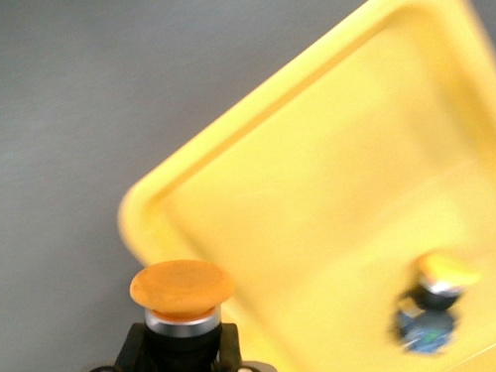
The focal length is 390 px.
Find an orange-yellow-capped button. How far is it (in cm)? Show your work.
Pixel: (182, 291)
Edges: (130, 290), (234, 290)
Size in pixels = 234 - 130 = 104 px
Real size ≈ 4.0 cm
Distance from the camera = focal length × real size / size in pixels = 390 × 4.0 / 104 = 15.0 cm
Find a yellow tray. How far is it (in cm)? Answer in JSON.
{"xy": [367, 160], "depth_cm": 28.8}
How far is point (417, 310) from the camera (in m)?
0.30
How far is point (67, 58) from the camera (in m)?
0.28
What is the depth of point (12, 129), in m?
0.29
